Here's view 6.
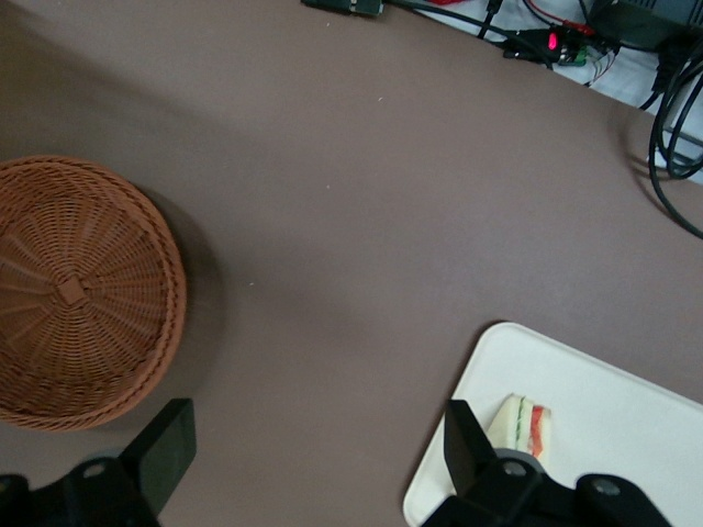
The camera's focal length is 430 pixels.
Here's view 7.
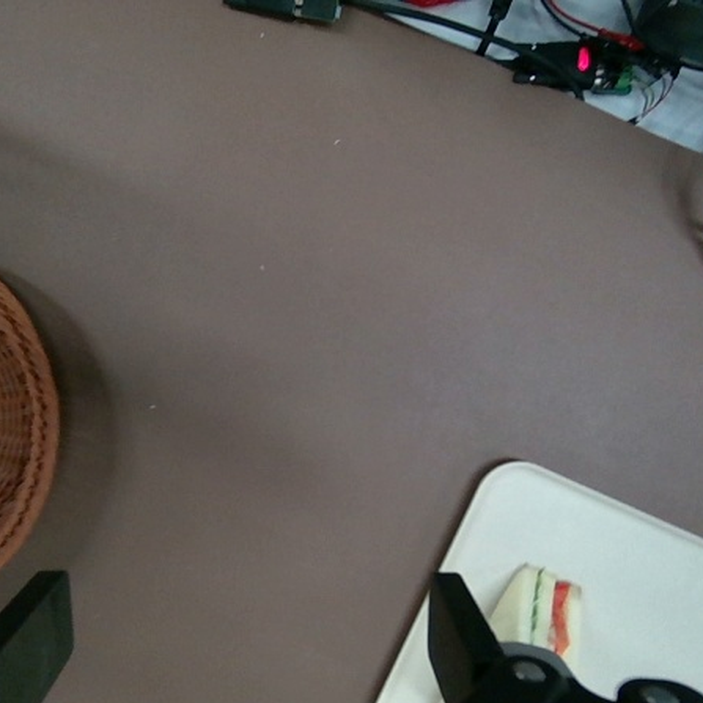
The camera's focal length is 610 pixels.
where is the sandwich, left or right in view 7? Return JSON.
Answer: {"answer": "right"}
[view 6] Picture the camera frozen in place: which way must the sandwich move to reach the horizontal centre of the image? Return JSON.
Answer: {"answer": "left"}
